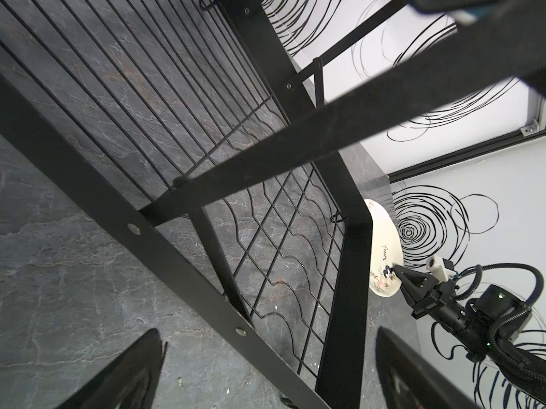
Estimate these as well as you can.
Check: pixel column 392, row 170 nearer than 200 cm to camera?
Yes

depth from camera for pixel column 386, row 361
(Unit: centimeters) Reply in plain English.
Pixel column 386, row 361 has a depth from the camera of 8.3 cm.

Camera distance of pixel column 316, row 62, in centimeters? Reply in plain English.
Pixel column 316, row 62 appears at a camera distance of 28.3 cm.

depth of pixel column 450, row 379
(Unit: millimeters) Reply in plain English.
The estimated depth of pixel column 450, row 379 from the camera is 625 mm.

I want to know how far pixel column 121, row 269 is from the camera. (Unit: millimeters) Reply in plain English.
The depth of pixel column 121, row 269 is 166 mm.

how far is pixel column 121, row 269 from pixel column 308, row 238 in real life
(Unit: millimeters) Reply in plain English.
A straight line from pixel column 308, row 238 to pixel column 121, row 269 would be 258 mm long.

